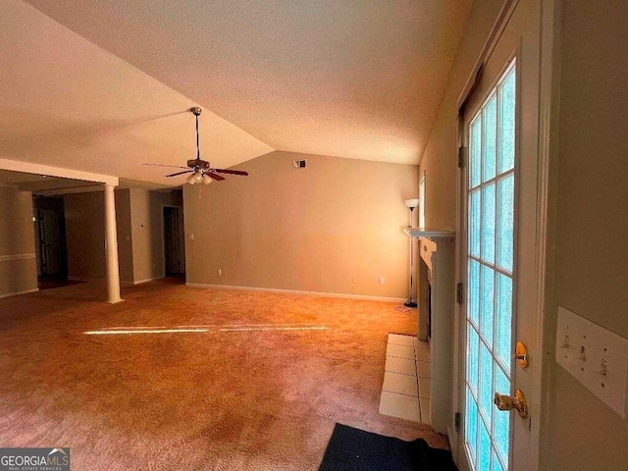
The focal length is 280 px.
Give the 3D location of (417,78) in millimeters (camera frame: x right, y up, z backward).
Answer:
(731, 1112, -1973)

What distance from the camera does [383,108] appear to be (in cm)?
255

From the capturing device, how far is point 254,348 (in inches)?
127

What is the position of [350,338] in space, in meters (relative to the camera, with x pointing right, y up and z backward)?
(0.46, -1.29, -3.53)

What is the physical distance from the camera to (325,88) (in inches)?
93.7

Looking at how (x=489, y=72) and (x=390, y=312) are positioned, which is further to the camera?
(x=390, y=312)

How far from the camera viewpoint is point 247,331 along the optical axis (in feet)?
12.4

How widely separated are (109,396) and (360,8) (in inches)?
128

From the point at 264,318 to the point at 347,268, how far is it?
1924mm

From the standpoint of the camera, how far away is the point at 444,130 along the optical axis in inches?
80.7

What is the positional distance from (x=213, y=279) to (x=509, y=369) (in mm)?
6207

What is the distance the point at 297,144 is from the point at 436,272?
372cm

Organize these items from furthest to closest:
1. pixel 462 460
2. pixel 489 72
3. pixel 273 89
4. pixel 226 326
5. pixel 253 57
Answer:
pixel 226 326 → pixel 273 89 → pixel 253 57 → pixel 462 460 → pixel 489 72

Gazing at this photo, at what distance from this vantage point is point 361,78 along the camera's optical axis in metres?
2.09

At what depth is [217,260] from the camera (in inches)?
248

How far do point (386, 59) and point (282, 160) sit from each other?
160 inches

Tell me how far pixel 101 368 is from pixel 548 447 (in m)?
3.45

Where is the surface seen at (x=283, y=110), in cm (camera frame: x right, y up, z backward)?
(-35, 141, -315)

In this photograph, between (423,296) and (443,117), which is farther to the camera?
(423,296)

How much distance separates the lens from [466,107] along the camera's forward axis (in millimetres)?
1440

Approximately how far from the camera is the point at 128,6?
64.6 inches

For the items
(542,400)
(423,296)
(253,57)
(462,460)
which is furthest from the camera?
(423,296)

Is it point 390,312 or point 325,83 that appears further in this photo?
point 390,312
